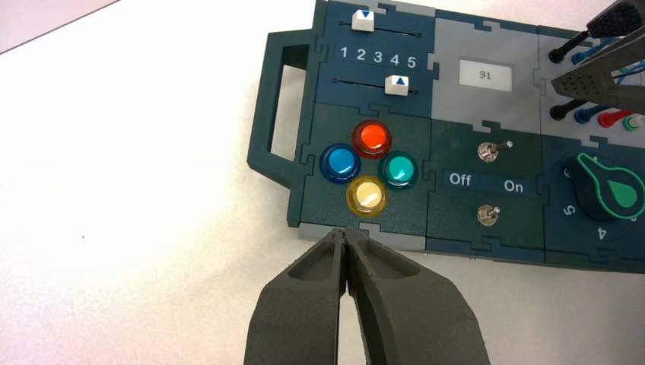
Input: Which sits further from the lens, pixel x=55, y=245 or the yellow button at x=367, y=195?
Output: pixel x=55, y=245
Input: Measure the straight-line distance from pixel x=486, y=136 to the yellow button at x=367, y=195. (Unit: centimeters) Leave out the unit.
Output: 12.0
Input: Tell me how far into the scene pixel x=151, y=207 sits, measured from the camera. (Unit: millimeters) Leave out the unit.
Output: 326
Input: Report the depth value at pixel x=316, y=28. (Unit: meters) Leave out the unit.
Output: 0.284
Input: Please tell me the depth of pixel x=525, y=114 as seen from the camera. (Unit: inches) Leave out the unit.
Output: 11.3
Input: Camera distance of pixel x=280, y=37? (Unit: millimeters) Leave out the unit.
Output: 280
